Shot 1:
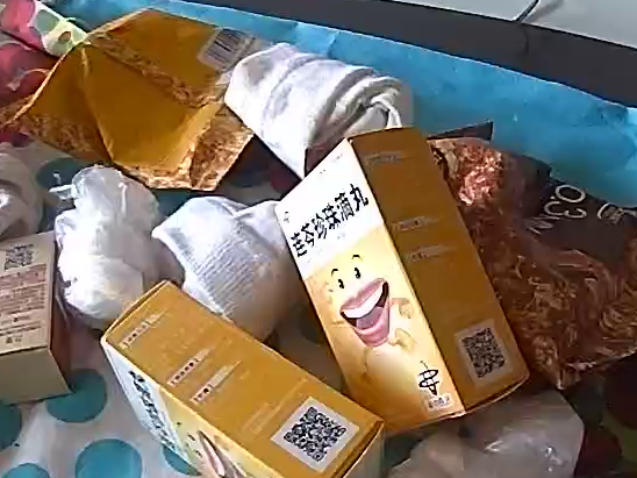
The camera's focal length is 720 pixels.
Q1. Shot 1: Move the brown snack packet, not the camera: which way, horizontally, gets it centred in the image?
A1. left

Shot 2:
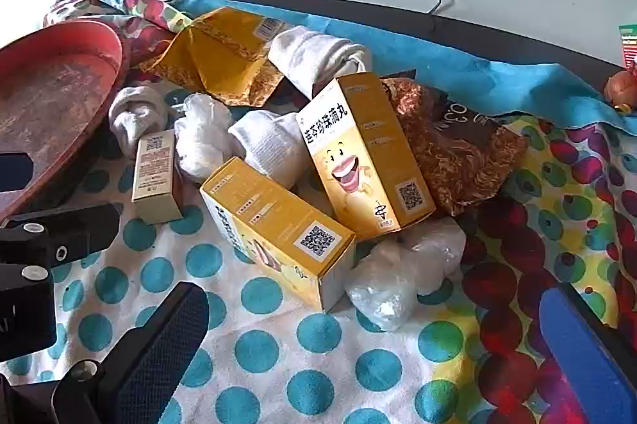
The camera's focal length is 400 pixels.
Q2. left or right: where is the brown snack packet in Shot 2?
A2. right

